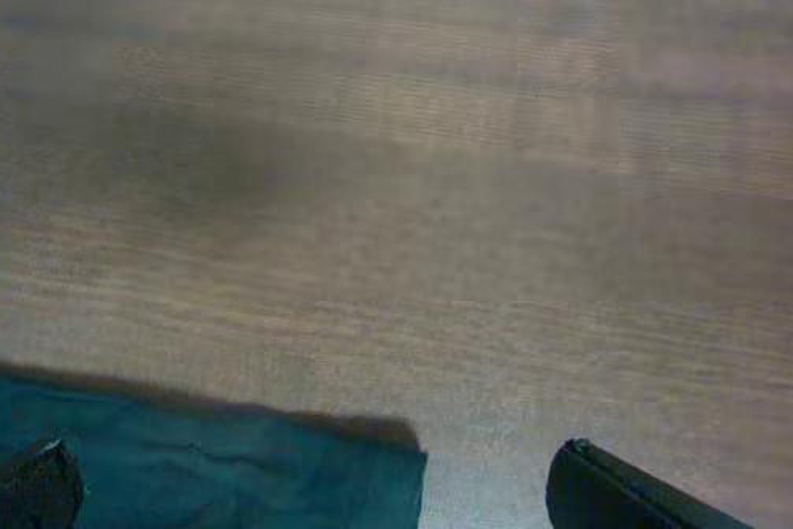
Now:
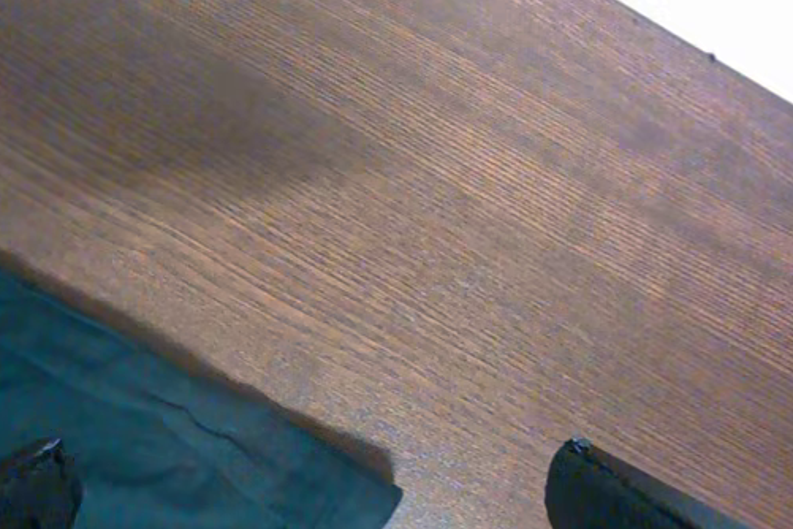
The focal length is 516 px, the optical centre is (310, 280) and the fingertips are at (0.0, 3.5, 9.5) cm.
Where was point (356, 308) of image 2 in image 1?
[327, 294]
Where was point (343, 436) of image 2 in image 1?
[355, 420]
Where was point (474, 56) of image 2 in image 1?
[359, 8]
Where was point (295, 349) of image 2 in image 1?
[281, 354]
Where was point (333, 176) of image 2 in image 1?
[266, 177]
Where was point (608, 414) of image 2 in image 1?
[616, 308]
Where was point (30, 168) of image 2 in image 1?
out of view
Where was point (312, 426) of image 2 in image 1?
[321, 421]
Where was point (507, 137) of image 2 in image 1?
[416, 73]
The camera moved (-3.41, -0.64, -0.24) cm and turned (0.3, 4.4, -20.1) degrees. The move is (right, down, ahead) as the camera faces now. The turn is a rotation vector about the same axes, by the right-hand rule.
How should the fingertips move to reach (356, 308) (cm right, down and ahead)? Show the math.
Same point in image 1: (327, 294)
Lens distortion: small
With the camera's turn undone = (327, 294) rotated by (-0.3, -4.4, 20.1) degrees = (282, 295)
Parallax in x = 282 - 356 = -74 px
Pixels from centre = 282 - 310 = -28 px
Depth = (focal length · move right - pixels from centre · move ahead) / parallax = (516 · (-3.41) - (-28) · (-0.24)) / (-74) = (-1759.56 - 6.72) / (-74) = -1766.28 / (-74) = 23.9 cm
Right of the camera = (x - centre x) · depth / focal length = (356 - 310) · 23.9 / 516 = 2.1 cm
Down from the camera = (y - centre y) · depth / focal length = (308 - 280) · 23.9 / 516 = 1.3 cm
From the fingertips = (right, down, depth) - fingertips = (2.1, 1.3, 23.9) - (0.0, 3.5, 9.5) = (2.1, -2.2, 14.4) cm
Would the fingertips close on that exact spot? no
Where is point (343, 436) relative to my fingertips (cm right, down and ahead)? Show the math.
Same point in image 1: (355, 420)
Lens distortion: small
With the camera's turn undone = (355, 420) rotated by (-0.3, -4.4, 20.1) degrees = (265, 423)
Parallax in x = 265 - 343 = -78 px
Pixels from centre = 265 - 310 = -45 px
Depth = (focal length · move right - pixels from centre · move ahead) / parallax = (516 · (-3.41) - (-45) · (-0.24)) / (-78) = (-1759.56 - 10.8) / (-78) = -1770.36 / (-78) = 22.7 cm
Right of the camera = (x - centre x) · depth / focal length = (343 - 310) · 22.7 / 516 = 1.5 cm
Down from the camera = (y - centre y) · depth / focal length = (436 - 280) · 22.7 / 516 = 6.9 cm
From the fingertips = (right, down, depth) - fingertips = (1.5, 6.9, 22.7) - (0.0, 3.5, 9.5) = (1.5, 3.4, 13.2) cm
Would the fingertips close on that exact spot? no
